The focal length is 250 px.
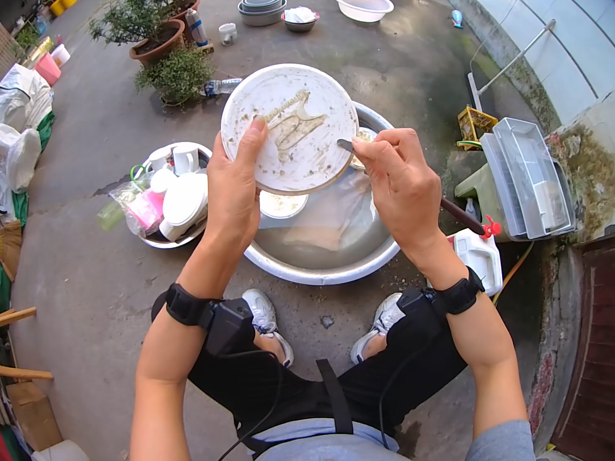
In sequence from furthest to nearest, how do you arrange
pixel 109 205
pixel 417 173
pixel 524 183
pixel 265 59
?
pixel 265 59 → pixel 109 205 → pixel 524 183 → pixel 417 173

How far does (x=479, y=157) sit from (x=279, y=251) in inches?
33.95

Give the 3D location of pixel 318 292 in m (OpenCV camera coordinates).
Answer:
(0.033, 0.182, 0.730)

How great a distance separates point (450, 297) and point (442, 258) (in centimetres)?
4.6

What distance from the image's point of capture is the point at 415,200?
220 millimetres

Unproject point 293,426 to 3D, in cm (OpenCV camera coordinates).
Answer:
(-2.5, 34.5, 34.6)

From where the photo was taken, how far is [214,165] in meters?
0.237

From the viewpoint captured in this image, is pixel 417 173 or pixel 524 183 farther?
pixel 524 183

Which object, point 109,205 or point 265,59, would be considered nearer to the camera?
point 109,205

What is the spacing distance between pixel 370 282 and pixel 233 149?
2.009 feet

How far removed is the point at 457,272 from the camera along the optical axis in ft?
0.791

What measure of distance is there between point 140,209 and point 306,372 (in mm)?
680

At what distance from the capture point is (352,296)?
28.49 inches

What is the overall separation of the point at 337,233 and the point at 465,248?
0.360 m

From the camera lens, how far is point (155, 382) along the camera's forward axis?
0.685 feet

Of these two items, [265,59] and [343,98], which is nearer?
[343,98]

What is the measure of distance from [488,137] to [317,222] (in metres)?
0.562

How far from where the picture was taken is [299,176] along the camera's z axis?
10.16 inches

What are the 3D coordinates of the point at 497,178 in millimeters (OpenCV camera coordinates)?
(483, -137, 499)

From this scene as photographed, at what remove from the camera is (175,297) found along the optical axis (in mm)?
225

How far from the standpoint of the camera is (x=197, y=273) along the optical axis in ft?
0.746

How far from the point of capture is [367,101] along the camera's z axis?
2.981 feet

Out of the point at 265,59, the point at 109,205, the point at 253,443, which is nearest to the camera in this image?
the point at 253,443
